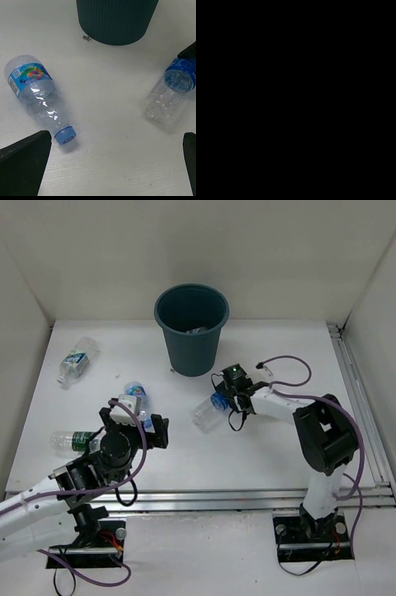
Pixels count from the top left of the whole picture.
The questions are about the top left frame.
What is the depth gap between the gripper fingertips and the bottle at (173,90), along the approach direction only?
22.8 centimetres from the fingertips.
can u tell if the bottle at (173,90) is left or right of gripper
Pretty sure it's right.
